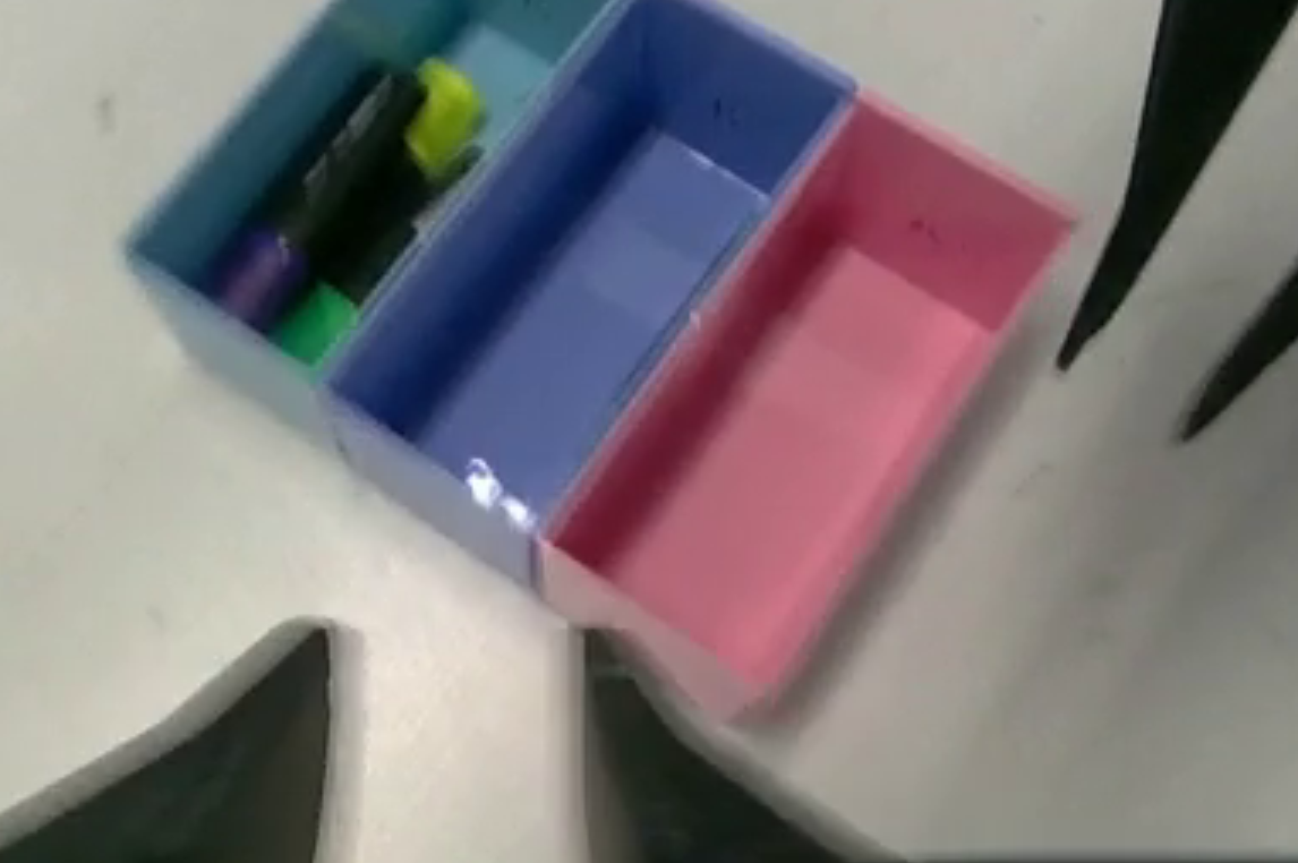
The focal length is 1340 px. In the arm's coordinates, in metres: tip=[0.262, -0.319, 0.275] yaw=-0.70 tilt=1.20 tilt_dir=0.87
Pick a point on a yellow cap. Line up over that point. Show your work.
Yellow cap: pixel (446, 120)
Going straight down, the gripper lands at: (487, 833)
Error right in the image ≈ -0.015 m
Error up in the image ≈ 0.233 m
Image right, in the arm's axes = (cos(yaw), sin(yaw)) = (cos(-0.70), sin(-0.70)) = (0.765, -0.644)
Image up, in the arm's axes = (-sin(yaw), cos(yaw)) = (0.644, 0.765)
Move = error right * image right + error up * image up = -0.015 * (0.765, -0.644) + 0.233 * (0.644, 0.765) = (0.139, 0.188) m
New position = tip + move = (0.262, -0.319) + (0.139, 0.188) = (0.401, -0.131) m
Distance to move = sqrt(0.139^2 + 0.188^2) = 0.234 m
Lined up before moving (within 0.02 m)? 0.234 >= 0.02, so no
